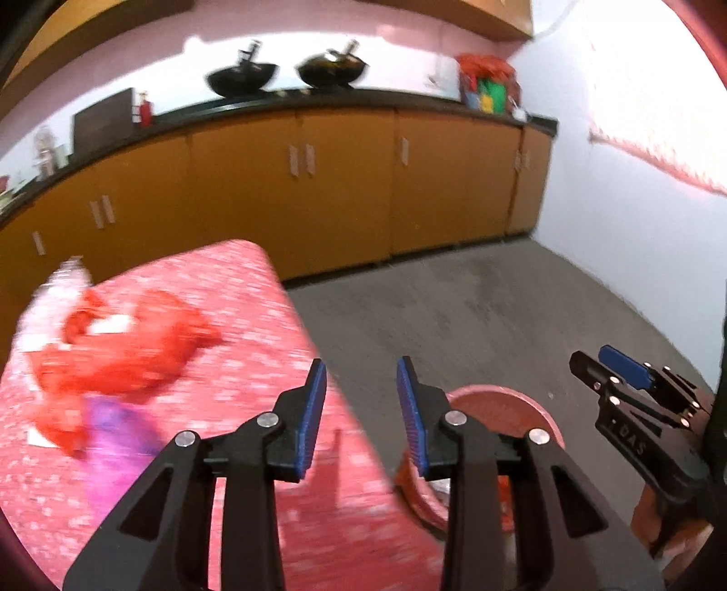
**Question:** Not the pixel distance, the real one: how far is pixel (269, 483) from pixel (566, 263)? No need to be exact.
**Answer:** Roughly 1882 mm.

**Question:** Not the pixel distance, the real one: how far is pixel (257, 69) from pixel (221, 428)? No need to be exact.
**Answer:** Roughly 1120 mm.

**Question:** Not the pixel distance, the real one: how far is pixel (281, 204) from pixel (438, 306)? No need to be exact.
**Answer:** Roughly 715 mm.

